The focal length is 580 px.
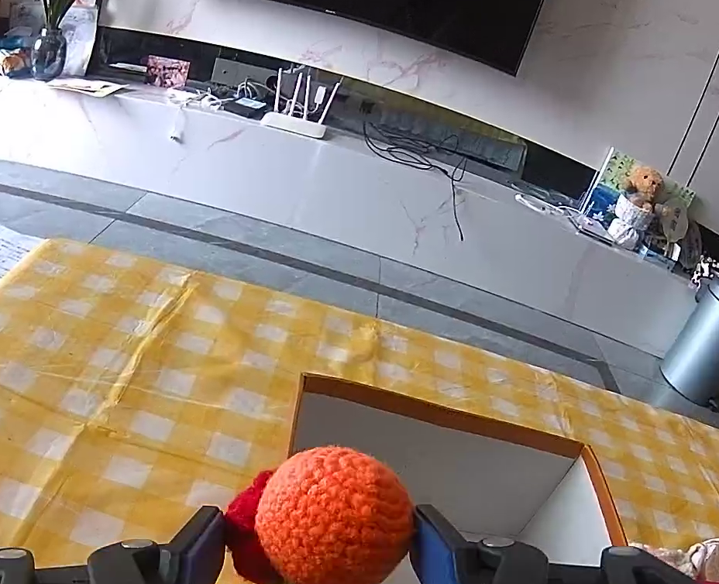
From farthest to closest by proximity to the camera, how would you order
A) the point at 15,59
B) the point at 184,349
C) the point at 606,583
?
1. the point at 15,59
2. the point at 184,349
3. the point at 606,583

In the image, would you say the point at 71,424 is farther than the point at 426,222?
No

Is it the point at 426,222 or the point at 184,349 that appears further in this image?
the point at 426,222

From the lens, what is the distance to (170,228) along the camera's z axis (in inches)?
63.21

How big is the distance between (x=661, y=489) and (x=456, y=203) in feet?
4.267

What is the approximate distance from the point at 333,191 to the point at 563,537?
4.927 feet

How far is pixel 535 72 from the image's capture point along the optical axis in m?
1.794

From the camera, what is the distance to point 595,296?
1.876 m

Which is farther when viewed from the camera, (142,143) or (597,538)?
(142,143)

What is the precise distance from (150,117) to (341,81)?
0.629 m

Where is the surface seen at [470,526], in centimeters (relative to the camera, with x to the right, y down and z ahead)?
(8.8, 17.7, 41.5)

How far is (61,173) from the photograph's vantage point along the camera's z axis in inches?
68.82

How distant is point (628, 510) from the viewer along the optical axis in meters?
0.508

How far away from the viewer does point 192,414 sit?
0.445m

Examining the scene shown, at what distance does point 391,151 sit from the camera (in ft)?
5.972

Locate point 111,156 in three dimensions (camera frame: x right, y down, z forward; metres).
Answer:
(-0.791, -0.465, 1.731)

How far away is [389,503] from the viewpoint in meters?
0.122

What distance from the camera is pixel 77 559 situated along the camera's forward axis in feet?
0.981

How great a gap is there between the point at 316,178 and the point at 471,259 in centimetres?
54.9

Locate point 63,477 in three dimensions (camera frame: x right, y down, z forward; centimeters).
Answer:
(-20.5, 12.3, 34.8)

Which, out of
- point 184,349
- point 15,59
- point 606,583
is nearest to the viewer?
point 606,583

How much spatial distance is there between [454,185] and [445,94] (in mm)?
361

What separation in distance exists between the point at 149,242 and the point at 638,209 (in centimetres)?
157.4
